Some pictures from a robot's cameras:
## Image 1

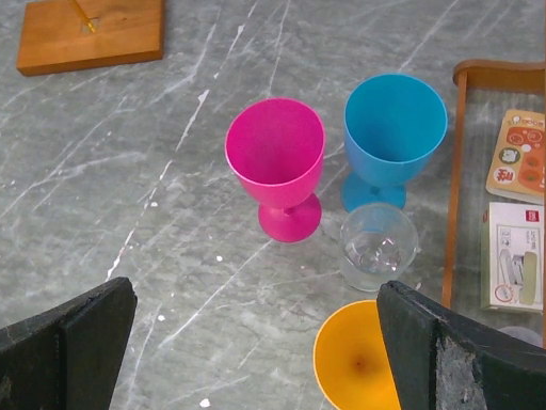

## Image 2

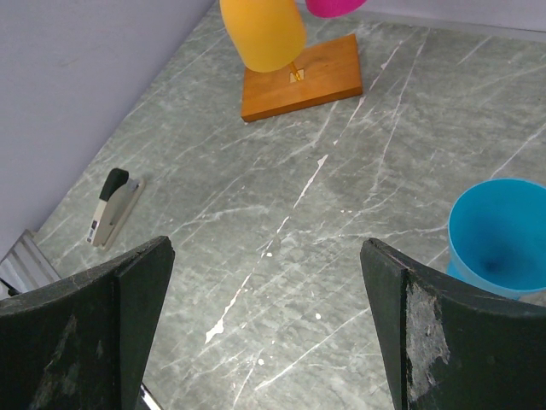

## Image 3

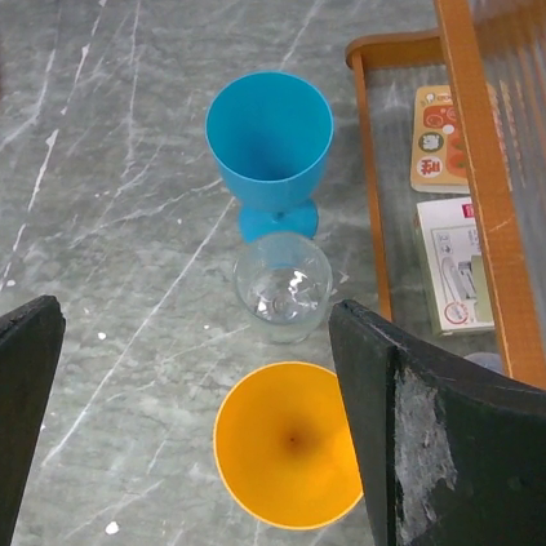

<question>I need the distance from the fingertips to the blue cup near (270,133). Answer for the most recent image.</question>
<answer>roughly 0.266 m</answer>
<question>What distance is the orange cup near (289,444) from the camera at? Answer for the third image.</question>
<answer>roughly 0.366 m</answer>
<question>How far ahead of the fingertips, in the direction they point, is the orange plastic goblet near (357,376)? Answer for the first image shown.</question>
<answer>roughly 0.063 m</answer>
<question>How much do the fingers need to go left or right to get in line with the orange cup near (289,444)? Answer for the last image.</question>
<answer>0.057 m to the right</answer>
